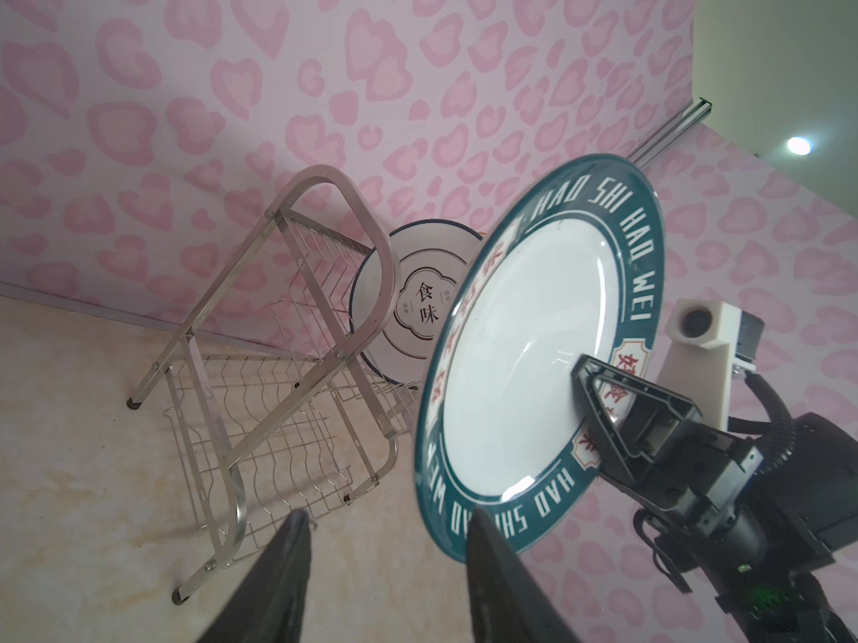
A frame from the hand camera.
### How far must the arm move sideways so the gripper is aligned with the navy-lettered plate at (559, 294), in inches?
3.9 to the right

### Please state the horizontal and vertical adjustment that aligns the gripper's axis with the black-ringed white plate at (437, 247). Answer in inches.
2.8 to the right, 1.5 down

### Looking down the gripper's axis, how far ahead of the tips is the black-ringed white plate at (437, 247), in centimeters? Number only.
39.1

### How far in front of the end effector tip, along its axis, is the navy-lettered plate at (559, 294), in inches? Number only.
4.8

